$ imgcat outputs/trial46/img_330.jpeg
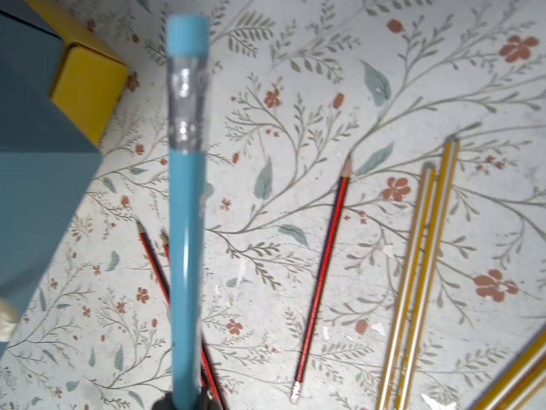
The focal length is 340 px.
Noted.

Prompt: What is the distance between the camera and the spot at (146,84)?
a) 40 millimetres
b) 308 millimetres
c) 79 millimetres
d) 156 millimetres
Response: b

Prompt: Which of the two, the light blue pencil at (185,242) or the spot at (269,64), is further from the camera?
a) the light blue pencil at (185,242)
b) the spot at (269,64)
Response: b

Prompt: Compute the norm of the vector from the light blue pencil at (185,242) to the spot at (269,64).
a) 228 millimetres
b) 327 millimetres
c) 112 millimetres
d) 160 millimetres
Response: a

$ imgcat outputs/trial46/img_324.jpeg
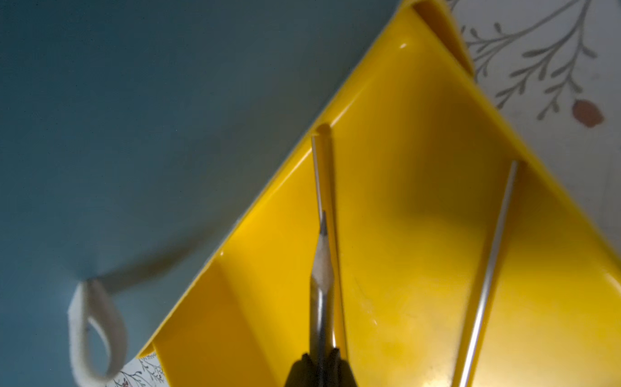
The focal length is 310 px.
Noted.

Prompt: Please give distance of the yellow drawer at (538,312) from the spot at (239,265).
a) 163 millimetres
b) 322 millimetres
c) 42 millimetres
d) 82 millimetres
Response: a

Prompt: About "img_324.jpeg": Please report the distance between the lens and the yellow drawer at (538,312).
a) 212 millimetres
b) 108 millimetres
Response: b

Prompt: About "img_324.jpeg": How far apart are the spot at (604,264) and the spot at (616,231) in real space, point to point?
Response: 11 millimetres.

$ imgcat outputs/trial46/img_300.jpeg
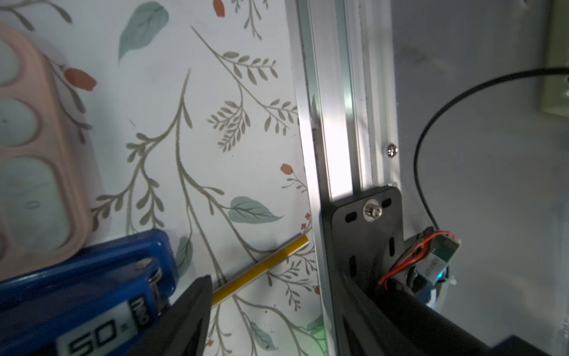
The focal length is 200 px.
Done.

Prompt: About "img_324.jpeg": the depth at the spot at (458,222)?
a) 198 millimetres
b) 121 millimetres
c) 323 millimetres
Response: b

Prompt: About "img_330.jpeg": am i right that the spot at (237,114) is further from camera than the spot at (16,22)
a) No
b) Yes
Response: b

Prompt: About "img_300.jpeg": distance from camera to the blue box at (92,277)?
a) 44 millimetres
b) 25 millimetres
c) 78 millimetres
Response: c

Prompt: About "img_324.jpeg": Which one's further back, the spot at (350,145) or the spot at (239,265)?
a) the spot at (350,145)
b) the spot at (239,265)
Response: b

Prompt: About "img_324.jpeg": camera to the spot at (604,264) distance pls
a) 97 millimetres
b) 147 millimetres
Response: a

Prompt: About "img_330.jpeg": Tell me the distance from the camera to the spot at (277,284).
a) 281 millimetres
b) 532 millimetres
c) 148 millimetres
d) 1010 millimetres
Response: a

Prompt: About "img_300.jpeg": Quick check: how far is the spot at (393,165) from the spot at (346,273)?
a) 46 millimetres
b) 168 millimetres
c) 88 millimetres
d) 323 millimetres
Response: c

